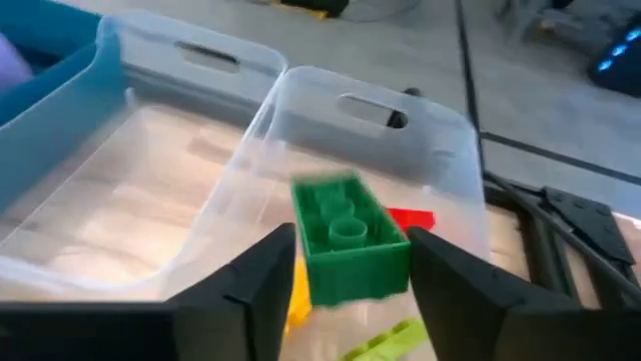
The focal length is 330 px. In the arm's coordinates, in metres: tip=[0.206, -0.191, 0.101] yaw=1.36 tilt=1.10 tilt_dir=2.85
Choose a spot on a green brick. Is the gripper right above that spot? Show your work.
Green brick: pixel (348, 239)
Where the gripper would land: (352, 237)
Offset right in the image: about -0.004 m
Offset up in the image: about -0.006 m
Image right, in the arm's axes = (cos(yaw), sin(yaw)) = (cos(1.36), sin(1.36)) = (0.209, 0.978)
Image up, in the arm's axes = (-sin(yaw), cos(yaw)) = (-0.978, 0.209)
Move = offset right * image right + offset up * image up = -0.004 * (0.209, 0.978) + (-0.006) * (-0.978, 0.209) = (0.005, -0.005) m
Goal = tip + move = (0.206, -0.191) + (0.005, -0.005) = (0.211, -0.196) m
Distance to move = sqrt(0.005^2 + (-0.005)^2) = 0.007 m
Lined up (within 0.02 m)? 0.007 < 0.02, so yes
